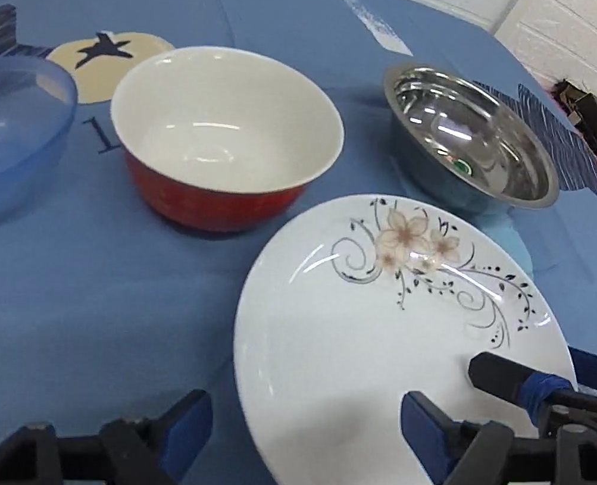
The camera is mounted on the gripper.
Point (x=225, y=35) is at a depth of 14 in.
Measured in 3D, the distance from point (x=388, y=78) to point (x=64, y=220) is 9 in.
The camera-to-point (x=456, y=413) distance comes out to 8 in.
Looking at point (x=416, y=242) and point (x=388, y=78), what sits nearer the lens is point (x=416, y=242).
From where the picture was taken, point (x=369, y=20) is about 19 in away.
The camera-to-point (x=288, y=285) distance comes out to 8 in.
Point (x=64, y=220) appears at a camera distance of 8 in.
